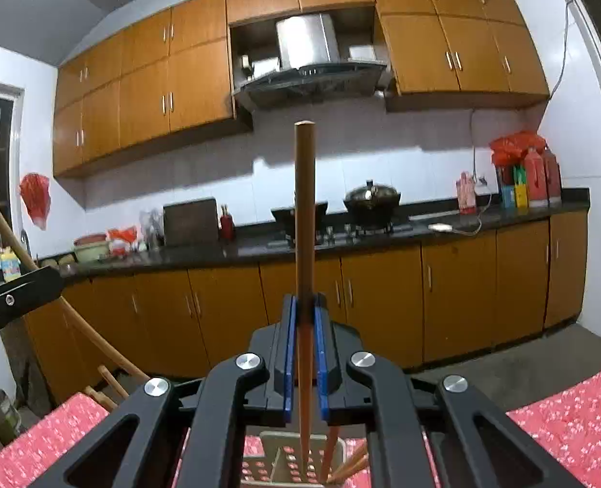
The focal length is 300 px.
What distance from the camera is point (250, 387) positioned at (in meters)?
0.074

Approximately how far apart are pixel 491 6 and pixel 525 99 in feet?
2.268

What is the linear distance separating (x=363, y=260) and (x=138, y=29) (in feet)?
7.021

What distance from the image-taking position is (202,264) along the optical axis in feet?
4.679

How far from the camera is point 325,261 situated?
4.449 feet

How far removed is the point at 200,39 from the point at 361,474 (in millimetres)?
2049

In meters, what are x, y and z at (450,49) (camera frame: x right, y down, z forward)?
(0.876, -1.120, 1.295)

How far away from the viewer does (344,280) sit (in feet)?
4.463

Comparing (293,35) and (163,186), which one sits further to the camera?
(163,186)

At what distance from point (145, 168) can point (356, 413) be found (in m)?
2.359

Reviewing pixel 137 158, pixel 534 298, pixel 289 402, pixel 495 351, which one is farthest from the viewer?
pixel 137 158

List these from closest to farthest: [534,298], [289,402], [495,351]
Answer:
[289,402]
[534,298]
[495,351]

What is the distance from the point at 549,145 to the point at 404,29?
1.246 m

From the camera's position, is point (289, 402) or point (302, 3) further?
point (302, 3)

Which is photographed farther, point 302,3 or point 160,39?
point 160,39

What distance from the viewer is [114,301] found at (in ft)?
5.053

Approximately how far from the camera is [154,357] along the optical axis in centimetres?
156.6

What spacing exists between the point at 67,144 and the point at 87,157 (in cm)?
29.9

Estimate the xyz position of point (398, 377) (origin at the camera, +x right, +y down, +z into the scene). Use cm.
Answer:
(2.6, 3.7, 7.2)

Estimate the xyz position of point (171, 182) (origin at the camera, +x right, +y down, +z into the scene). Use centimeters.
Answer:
(-94.1, -44.1, 199.2)

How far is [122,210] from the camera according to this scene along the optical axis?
207.3 centimetres

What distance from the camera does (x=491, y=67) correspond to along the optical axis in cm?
127.5

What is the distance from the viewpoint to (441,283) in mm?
1311
